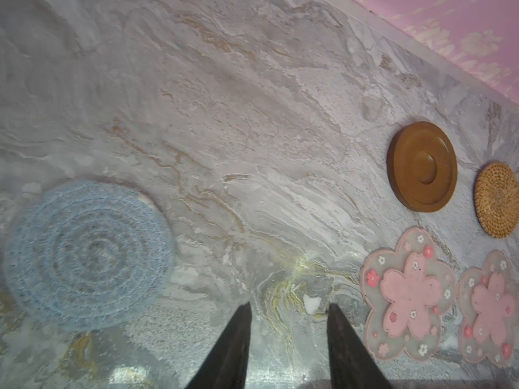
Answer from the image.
How far ahead, along the approach direction, is the blue-grey woven round from the gripper fingers? Reply in plain English. -> Moving straight along its axis, the tool tip reaches the level of the blue-grey woven round after 7 cm.
Closer to the jaws, the rattan coaster at (498, 189) or is it the brown disc at (422, 168)? Reply in plain English. -> Relative to the fingertips, the closer of the rattan coaster at (498, 189) and the brown disc at (422, 168) is the brown disc.
Relative to where the hand is now, is the blue-grey woven round left or right? Reply in plain English. -> Compared with the jaws, the blue-grey woven round is off to the left.
